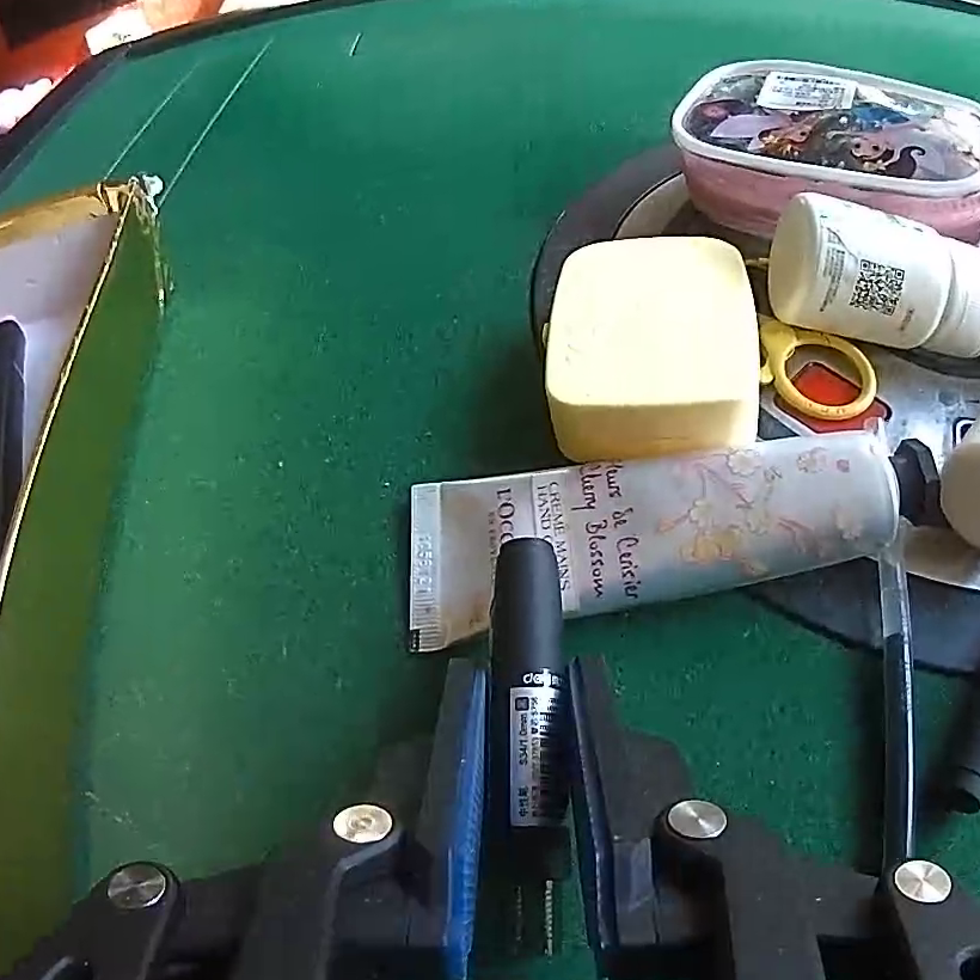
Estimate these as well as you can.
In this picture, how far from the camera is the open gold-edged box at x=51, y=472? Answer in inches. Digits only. 5.1
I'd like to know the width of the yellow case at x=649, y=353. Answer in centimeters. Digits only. 4.6
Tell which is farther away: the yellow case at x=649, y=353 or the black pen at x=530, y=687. yellow case
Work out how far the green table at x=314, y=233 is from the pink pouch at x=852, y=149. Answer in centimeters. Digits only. 17.1
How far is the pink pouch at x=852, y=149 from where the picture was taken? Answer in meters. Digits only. 0.168
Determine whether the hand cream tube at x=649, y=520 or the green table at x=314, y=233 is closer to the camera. hand cream tube
